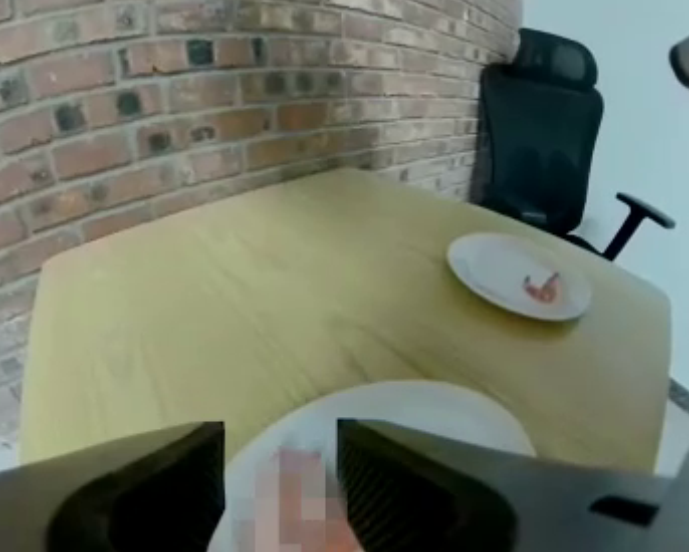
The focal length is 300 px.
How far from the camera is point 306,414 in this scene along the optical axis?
0.167m

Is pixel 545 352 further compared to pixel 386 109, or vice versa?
pixel 386 109

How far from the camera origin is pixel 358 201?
1.584 feet

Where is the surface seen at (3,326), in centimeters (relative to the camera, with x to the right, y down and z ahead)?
(-53.4, 8.6, 29.2)

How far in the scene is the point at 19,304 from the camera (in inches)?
11.94

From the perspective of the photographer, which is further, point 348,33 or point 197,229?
point 348,33

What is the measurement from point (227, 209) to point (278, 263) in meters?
0.196

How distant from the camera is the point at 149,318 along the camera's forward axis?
23.9cm

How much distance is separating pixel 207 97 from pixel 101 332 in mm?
382

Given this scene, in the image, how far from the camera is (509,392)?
20.3cm

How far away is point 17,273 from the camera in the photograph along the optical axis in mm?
289

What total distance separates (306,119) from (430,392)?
0.535m

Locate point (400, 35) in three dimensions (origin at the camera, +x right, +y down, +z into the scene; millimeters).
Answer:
(155, -557, 609)

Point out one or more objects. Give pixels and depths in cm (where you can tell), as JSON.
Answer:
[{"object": "table", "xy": [215, 318], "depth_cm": 24.8}, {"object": "shrimp", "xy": [322, 548]}]

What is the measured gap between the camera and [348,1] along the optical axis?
480 millimetres

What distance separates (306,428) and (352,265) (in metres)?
0.193

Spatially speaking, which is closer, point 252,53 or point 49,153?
point 49,153

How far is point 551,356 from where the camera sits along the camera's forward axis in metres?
0.230
